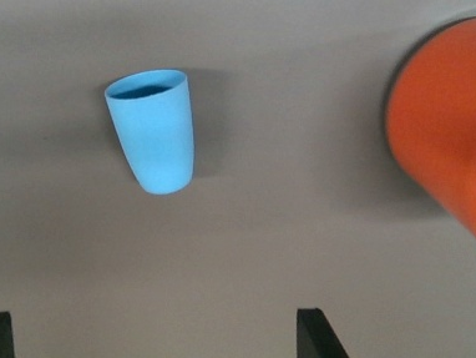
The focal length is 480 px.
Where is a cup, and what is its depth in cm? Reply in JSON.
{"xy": [152, 132], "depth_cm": 44.0}
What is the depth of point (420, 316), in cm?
57.1
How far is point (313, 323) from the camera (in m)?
0.14
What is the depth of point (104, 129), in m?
0.49
